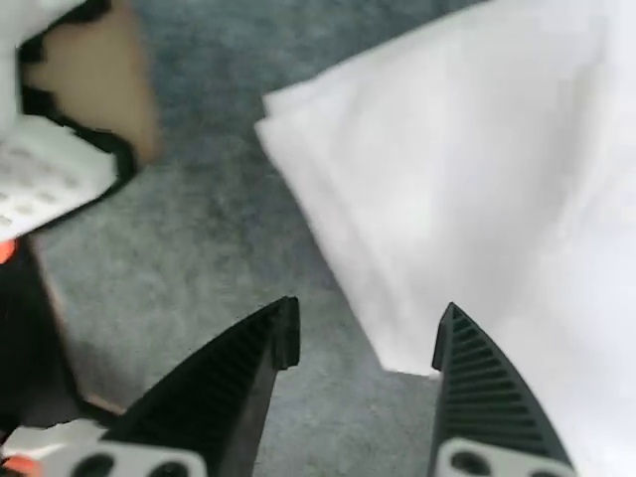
> How far are point (136, 174) and point (400, 73) from each other in inches?
3.8 inches
> How far are the white shirt near (447, 179) and point (2, 79) from each other in inches?
5.3 inches
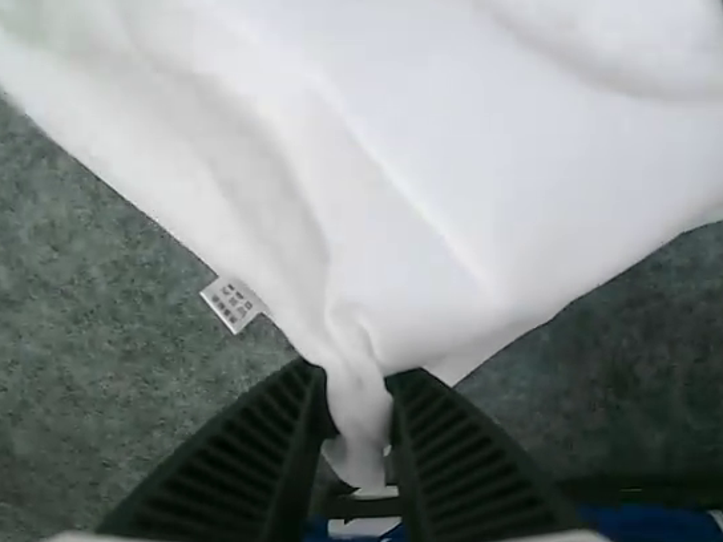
> How far are point (661, 265) and point (499, 164) from each other in inches?
2.4 inches
> How far are point (608, 0) and point (352, 69) from each other in inches?
2.1 inches
